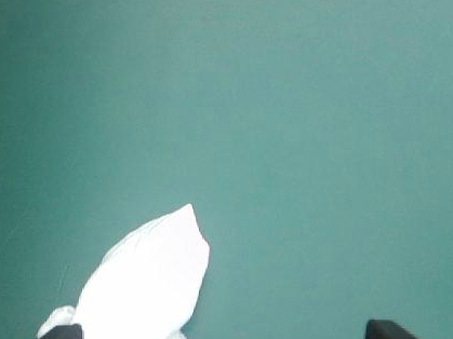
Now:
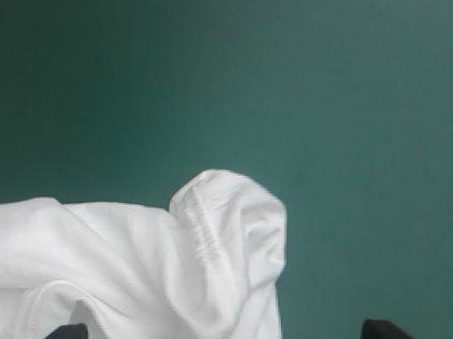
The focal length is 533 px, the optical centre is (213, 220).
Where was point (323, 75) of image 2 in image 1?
out of view
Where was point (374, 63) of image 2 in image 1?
out of view
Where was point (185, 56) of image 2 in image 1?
out of view
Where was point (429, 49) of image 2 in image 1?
out of view
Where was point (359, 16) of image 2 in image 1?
out of view
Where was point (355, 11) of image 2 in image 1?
out of view
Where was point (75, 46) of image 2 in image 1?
out of view
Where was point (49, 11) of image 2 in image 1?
out of view
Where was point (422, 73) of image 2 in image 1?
out of view
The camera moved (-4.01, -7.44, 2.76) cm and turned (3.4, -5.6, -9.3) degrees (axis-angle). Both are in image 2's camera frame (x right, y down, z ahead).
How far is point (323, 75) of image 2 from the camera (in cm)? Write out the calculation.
In image 1: out of view, so can't triangulate
Depth ≈ 38.9 cm
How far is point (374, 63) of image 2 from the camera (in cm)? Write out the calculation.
In image 1: out of view, so can't triangulate
Depth ≈ 39.3 cm
